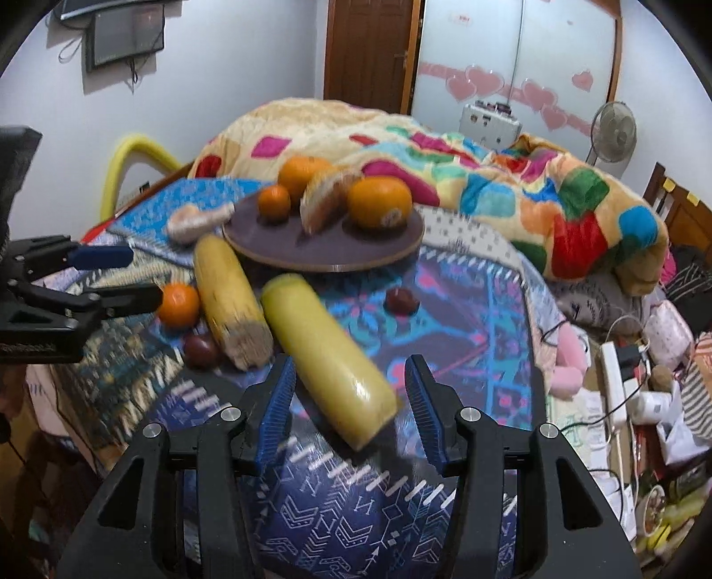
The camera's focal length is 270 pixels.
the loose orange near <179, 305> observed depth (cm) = 15.7
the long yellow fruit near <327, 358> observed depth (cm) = 13.2
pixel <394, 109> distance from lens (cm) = 212.1
